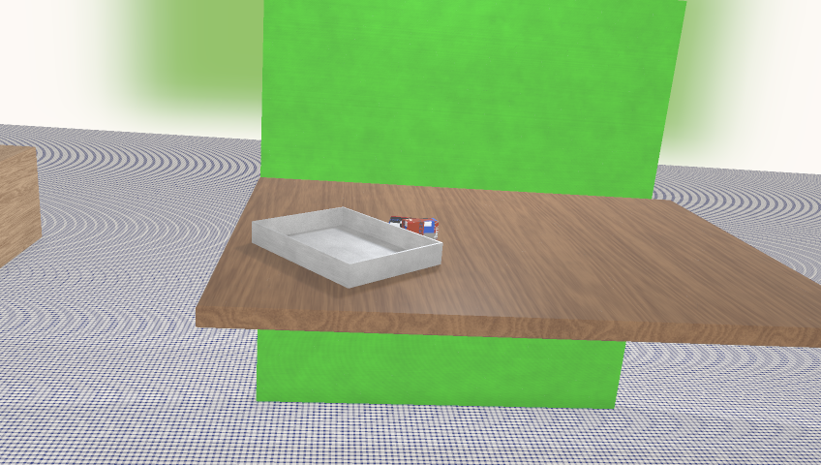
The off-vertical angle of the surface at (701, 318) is 90°.
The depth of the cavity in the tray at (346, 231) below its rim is 32 mm.
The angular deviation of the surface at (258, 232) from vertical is 0°.
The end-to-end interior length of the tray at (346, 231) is 236 mm.
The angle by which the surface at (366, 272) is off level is 90°.
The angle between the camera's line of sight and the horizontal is 16°.
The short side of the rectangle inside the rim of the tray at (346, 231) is 183 mm.
